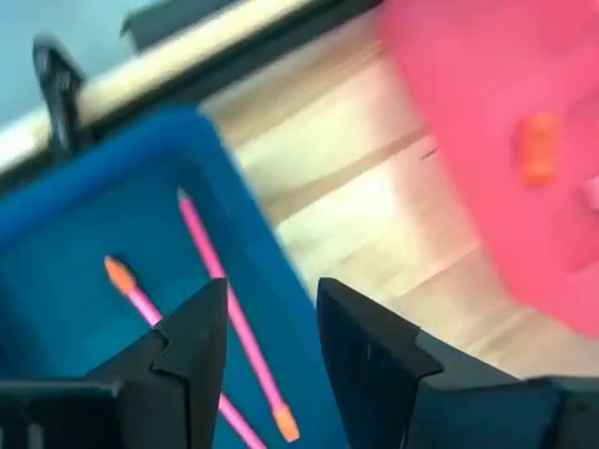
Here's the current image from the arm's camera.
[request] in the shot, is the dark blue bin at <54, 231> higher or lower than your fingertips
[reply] higher
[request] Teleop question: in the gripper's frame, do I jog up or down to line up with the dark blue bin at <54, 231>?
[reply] down
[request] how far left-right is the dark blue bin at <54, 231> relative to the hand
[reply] left by 13.0 cm
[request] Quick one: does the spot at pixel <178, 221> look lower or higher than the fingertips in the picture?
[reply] higher
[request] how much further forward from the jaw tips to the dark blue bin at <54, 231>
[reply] 14.3 cm
